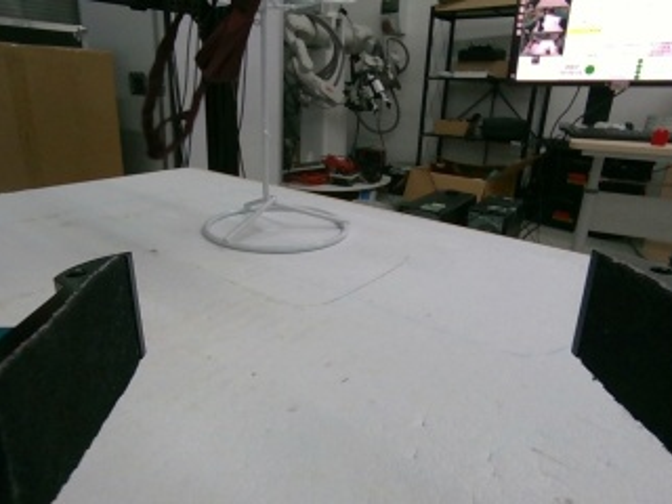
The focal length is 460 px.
i need the depth for the spot at pixel (49, 137)
Give it in meters.
Answer:
around 1.55 metres
how far away is the spot at pixel (425, 40) from the camera in this shot
Give it in meters.
Answer:
around 3.20 metres
Along the viewing direction, how far away is the spot at pixel (139, 263) in meters?
Answer:
around 0.35 metres
